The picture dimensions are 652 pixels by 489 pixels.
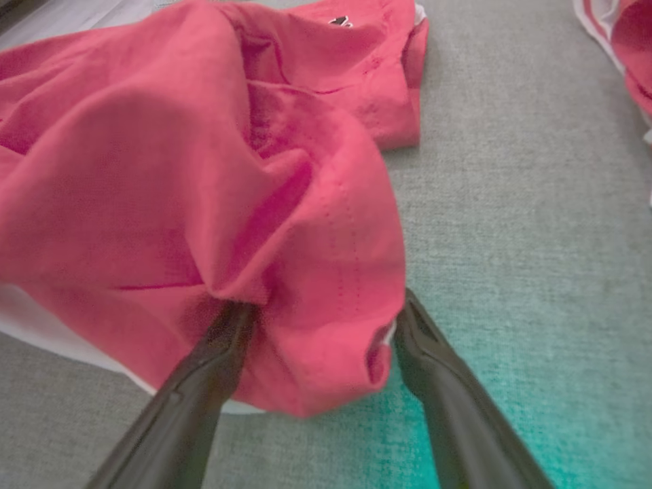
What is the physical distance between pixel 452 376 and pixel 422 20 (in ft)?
0.582

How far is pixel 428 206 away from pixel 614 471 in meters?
0.088

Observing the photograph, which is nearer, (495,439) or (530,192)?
(495,439)

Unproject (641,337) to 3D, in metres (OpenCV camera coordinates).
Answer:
(0.086, 0.025, 0.089)

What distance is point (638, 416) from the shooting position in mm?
80

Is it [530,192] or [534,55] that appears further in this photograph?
[534,55]

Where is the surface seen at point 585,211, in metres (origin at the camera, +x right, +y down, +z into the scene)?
(0.085, -0.011, 0.111)

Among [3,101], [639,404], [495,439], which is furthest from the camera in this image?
[3,101]

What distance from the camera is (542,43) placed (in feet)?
0.558

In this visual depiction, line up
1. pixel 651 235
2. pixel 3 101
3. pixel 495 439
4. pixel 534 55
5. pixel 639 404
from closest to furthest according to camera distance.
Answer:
pixel 495 439, pixel 639 404, pixel 651 235, pixel 3 101, pixel 534 55

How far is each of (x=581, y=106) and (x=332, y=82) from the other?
0.103 metres

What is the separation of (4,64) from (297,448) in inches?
10.05

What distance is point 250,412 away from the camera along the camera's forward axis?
93 mm

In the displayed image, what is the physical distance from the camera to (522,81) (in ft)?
0.500

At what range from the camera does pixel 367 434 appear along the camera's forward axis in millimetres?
86

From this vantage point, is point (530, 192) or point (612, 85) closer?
point (530, 192)

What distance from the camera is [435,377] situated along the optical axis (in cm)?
7.3

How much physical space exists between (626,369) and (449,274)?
51mm

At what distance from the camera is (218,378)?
0.076m

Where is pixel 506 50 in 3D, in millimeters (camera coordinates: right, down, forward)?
(88, -94, 169)

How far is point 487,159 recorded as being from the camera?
5.08 inches

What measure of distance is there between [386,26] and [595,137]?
4.28 inches

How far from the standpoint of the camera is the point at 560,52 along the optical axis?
6.40 inches
